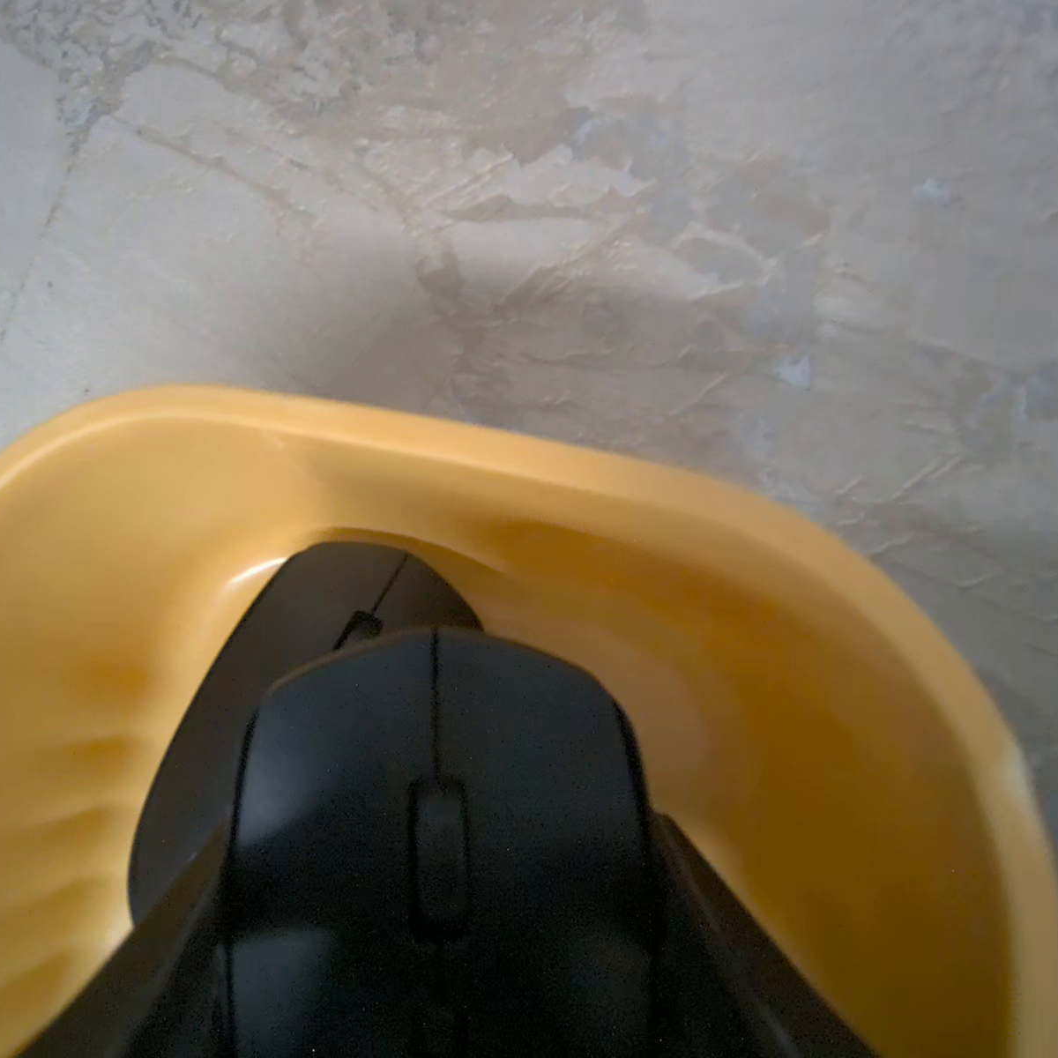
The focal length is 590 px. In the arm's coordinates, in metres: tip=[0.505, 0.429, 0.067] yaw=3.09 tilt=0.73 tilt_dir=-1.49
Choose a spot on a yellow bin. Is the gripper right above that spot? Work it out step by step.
Yellow bin: pixel (26, 639)
Going straight down, the gripper lands at: (451, 864)
Offset right in the image ≈ -0.082 m
Offset up in the image ≈ 0.034 m
Image right, in the arm's axes = (cos(yaw), sin(yaw)) = (cos(3.09), sin(3.09)) = (-0.999, 0.052)
Image up, in the arm's axes = (-sin(yaw), cos(yaw)) = (-0.052, -0.999)
Move = offset right * image right + offset up * image up = -0.082 * (-0.999, 0.052) + 0.034 * (-0.052, -0.999) = (0.080, -0.038) m
Target = tip + move = (0.505, 0.429) + (0.080, -0.038) = (0.585, 0.391) m
Distance to move = sqrt(0.080^2 + (-0.038)^2) = 0.089 m
Lined up (within 0.02 m)? 0.089 >= 0.02, so no
